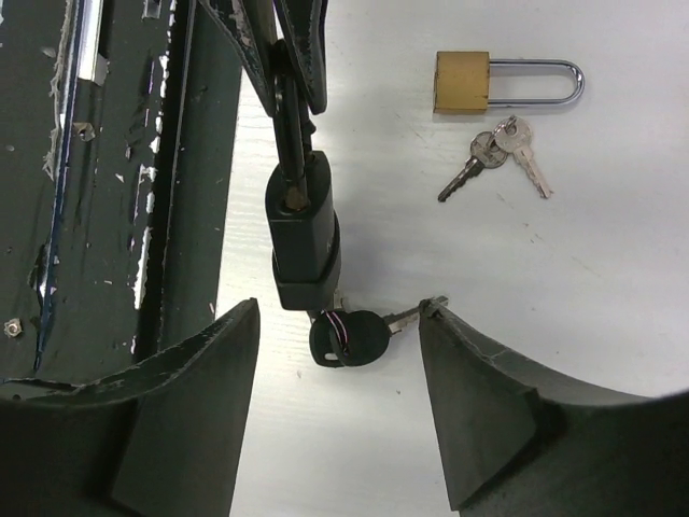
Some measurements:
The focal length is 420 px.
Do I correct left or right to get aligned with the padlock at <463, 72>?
Right.
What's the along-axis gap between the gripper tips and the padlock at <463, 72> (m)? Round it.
0.12 meters.
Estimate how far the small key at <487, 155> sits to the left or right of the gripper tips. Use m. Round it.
Right: 0.08 meters.
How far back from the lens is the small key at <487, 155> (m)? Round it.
0.21 meters.
